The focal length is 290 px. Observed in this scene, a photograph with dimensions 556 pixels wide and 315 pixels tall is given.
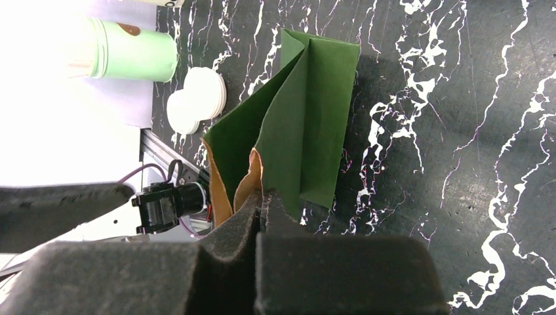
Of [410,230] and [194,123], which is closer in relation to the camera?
[410,230]

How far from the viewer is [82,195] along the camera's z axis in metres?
0.12

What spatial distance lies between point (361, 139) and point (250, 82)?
0.704 ft

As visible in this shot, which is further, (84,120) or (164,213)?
(84,120)

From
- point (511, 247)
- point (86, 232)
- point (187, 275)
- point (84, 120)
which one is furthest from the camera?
point (84, 120)

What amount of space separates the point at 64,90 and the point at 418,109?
68.7cm

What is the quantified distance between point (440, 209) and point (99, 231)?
456mm

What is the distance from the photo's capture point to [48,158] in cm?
63.0

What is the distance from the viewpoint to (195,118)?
53.4 centimetres

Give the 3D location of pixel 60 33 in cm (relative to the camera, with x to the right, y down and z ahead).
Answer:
(-36.4, -21.1, 46.9)

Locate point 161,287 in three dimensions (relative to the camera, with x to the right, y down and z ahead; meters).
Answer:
(-0.012, 0.013, 0.030)

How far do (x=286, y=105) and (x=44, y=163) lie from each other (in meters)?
0.69

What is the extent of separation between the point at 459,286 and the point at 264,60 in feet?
1.24

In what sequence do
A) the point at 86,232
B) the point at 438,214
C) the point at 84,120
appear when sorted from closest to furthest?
the point at 438,214 < the point at 86,232 < the point at 84,120

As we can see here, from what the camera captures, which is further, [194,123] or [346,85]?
[194,123]

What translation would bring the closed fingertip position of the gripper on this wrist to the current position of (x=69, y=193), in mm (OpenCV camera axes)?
(-83, -3, -27)

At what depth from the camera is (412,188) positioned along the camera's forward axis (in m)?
0.31

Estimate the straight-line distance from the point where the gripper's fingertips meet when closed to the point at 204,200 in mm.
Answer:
442

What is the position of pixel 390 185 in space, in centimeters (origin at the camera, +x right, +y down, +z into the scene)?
(12.8, 2.9, 32.5)

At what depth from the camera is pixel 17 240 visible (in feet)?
0.43

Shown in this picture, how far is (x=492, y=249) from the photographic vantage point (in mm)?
265

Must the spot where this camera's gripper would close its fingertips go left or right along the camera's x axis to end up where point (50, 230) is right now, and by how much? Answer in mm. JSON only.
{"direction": "left", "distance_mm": 103}

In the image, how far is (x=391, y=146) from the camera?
0.32 metres

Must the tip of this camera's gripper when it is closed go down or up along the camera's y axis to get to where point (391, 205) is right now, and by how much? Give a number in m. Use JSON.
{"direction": "down", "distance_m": 0.035}

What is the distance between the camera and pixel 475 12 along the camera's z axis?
0.25 metres

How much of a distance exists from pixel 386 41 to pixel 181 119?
416 millimetres

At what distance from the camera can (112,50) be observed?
1.695 feet
